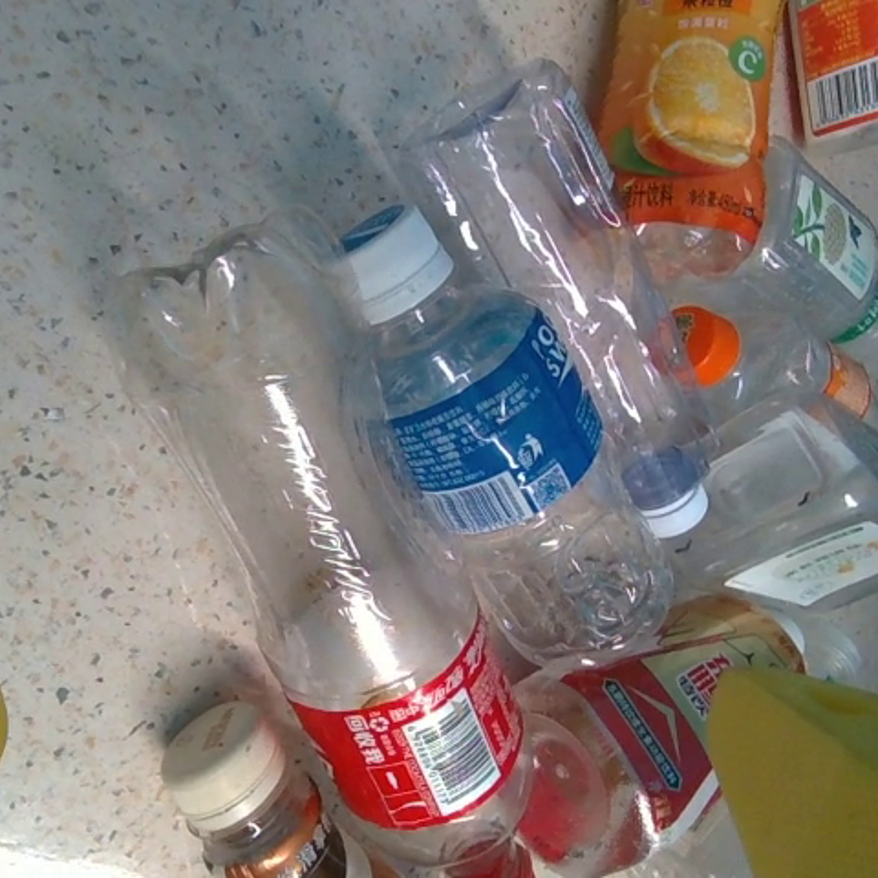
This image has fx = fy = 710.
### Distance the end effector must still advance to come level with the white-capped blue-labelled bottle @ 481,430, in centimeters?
10.3 cm

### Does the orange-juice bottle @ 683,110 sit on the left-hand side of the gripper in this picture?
nope

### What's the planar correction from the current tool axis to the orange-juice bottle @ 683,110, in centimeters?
11.1 cm right, then 6.3 cm up

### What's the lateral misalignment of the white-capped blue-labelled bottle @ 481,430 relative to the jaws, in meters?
0.034 m right

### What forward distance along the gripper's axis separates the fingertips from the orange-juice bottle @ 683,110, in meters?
0.201 m

